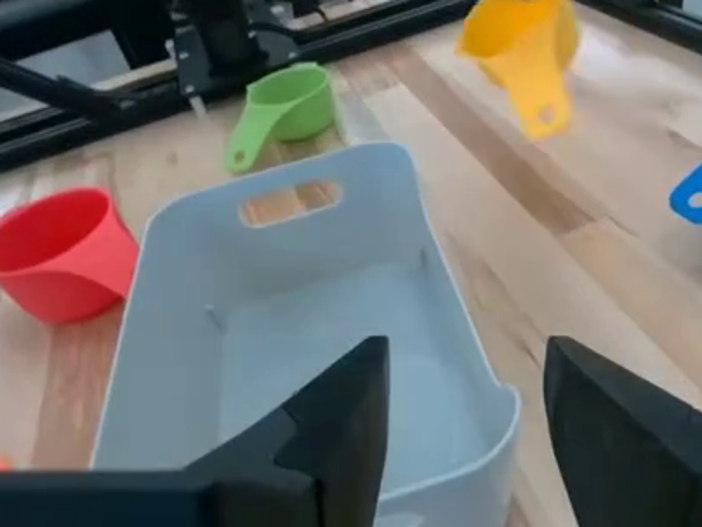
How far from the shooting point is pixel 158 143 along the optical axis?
0.569 m

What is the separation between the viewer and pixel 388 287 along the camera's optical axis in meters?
0.332

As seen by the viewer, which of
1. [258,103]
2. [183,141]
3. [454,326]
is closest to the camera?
[454,326]

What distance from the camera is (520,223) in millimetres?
350

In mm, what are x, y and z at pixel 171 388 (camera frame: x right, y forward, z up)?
(-78, 259, -56)

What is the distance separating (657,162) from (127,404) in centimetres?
34.6

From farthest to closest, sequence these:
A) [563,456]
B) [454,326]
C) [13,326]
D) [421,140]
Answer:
1. [421,140]
2. [13,326]
3. [454,326]
4. [563,456]

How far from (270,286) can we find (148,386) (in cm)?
11.4

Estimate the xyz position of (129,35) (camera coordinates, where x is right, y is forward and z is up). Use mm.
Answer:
(-349, 942, 363)

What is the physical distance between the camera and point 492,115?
45.8cm

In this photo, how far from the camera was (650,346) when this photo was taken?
0.847 ft

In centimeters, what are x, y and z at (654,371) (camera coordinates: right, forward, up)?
(14.3, 24.8, -5.1)

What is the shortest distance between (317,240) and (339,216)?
0.021 meters

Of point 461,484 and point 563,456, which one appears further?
point 461,484

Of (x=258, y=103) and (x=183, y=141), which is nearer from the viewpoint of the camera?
(x=258, y=103)

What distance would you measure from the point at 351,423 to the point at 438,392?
20.9cm

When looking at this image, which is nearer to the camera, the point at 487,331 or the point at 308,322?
the point at 487,331

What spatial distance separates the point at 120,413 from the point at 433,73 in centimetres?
43.9

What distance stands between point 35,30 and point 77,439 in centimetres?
80.8

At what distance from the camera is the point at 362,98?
54.1 cm

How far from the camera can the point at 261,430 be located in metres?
0.069

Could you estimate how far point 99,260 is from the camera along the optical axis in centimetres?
36.2

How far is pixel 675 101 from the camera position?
0.408m
